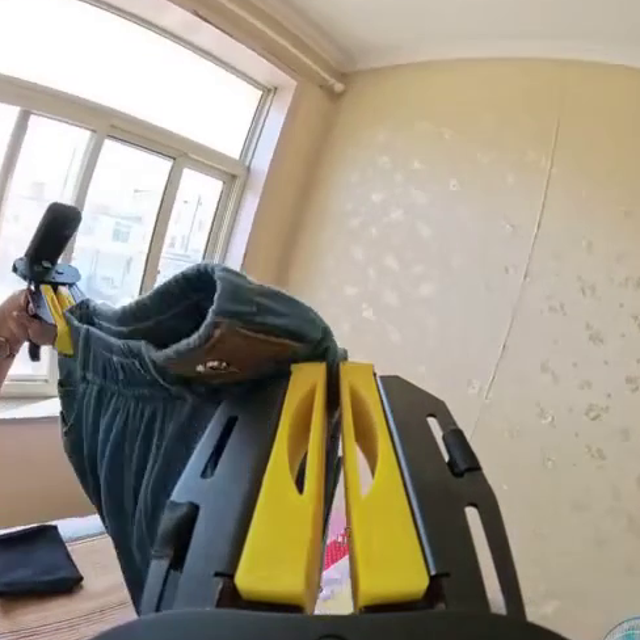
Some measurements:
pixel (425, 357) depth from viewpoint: 1.67 m
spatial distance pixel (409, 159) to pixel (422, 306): 0.83 m
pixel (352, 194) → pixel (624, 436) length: 1.83 m
